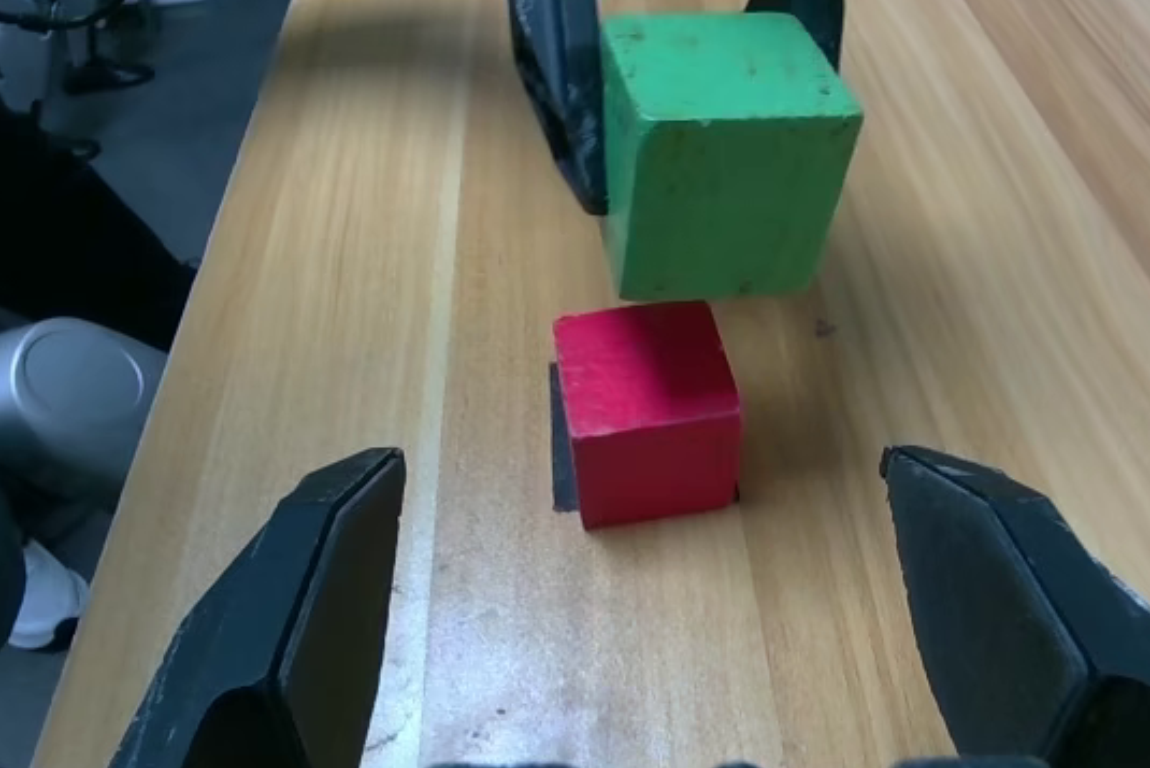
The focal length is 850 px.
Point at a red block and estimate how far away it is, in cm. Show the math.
Position in the image: (650, 396)
Endpoints: (568, 424), (738, 397)
Size in pixels = sqrt((738 - 568)^2 + (424 - 397)^2) = 172 px
Actual size ≈ 3.9 cm
Distance from the camera = focal length * actual size / size in pixels = 850 * 3.9 / 172 = 19.3 cm
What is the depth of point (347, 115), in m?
0.348
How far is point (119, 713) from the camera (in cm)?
19.7
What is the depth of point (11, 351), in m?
0.419
